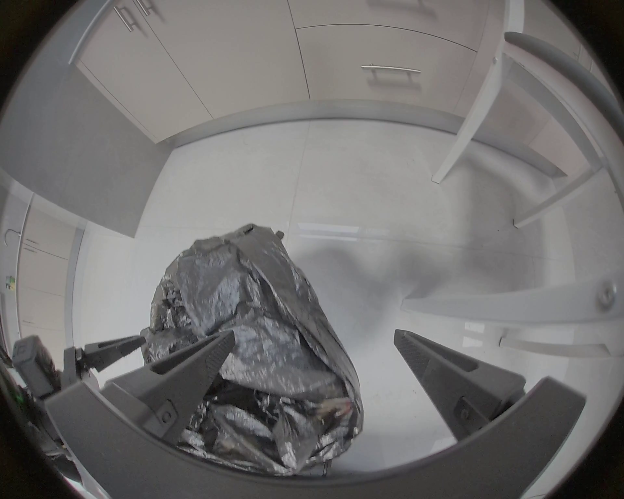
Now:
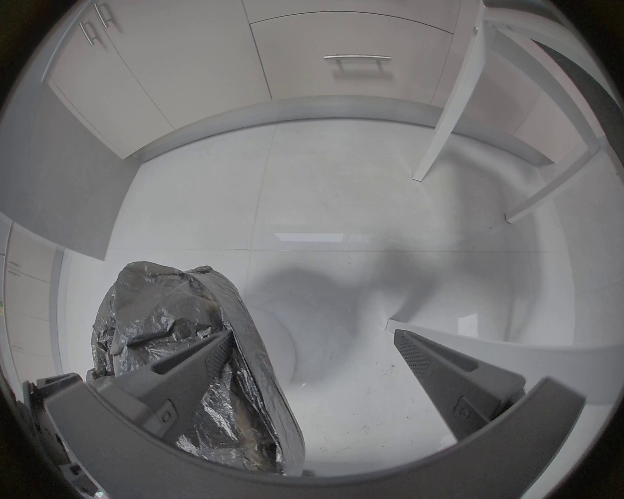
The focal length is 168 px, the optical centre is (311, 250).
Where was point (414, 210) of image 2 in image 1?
[432, 209]
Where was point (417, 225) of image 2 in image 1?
[434, 223]
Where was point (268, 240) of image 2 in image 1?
[303, 226]
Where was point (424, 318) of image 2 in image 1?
[434, 304]
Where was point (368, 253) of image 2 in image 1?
[390, 243]
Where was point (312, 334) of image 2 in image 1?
[337, 309]
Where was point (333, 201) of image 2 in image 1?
[362, 196]
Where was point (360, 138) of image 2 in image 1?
[387, 140]
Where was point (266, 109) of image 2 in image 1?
[301, 107]
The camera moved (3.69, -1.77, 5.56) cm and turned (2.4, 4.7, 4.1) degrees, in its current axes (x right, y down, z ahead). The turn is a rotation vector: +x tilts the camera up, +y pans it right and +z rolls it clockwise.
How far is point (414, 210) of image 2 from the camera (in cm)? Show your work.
In image 1: (432, 209)
Lens distortion: too large to triangulate
Estimated depth ≈ 35.3 cm
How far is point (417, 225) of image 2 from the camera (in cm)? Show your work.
In image 1: (434, 223)
Lens distortion: too large to triangulate
Estimated depth ≈ 34.2 cm
